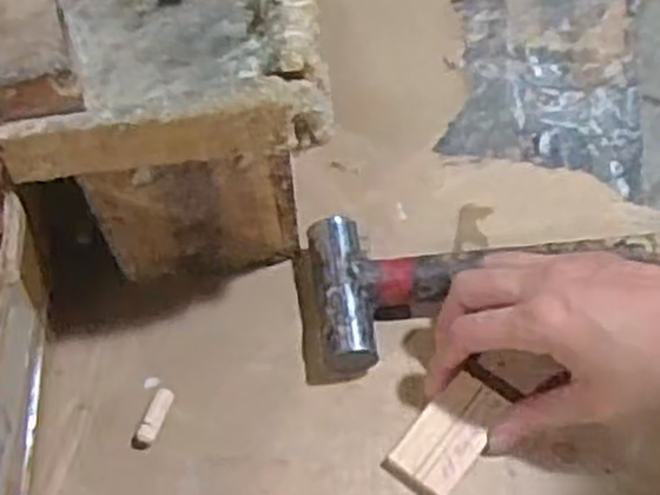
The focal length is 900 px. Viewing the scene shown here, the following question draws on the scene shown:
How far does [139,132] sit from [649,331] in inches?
9.58

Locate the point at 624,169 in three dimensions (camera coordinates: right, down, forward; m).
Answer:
(0.182, -0.049, 0.561)

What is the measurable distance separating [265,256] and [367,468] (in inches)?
5.34

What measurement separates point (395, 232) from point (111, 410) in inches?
7.64

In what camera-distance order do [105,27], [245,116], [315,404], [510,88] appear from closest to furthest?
1. [245,116]
2. [105,27]
3. [315,404]
4. [510,88]

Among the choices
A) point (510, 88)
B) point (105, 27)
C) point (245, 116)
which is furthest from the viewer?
point (510, 88)

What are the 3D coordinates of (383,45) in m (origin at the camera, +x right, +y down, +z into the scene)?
(0.036, -0.137, 0.614)

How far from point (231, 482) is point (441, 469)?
0.354ft

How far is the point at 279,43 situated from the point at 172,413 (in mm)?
205

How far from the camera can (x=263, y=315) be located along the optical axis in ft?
1.699

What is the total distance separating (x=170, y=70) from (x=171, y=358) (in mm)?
164

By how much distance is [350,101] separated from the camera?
0.584m

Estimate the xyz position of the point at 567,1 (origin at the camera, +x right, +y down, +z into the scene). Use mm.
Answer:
(166, -172, 635)

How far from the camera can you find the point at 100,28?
1.432ft

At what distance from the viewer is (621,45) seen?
0.613 metres

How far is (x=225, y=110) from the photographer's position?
38.8 cm

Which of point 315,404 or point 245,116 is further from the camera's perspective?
point 315,404

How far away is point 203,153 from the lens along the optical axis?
412mm

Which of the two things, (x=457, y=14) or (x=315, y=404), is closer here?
(x=315, y=404)

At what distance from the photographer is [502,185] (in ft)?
1.813

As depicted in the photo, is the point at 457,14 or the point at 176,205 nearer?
the point at 176,205

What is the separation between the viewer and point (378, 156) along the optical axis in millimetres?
567

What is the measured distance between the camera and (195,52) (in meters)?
0.429
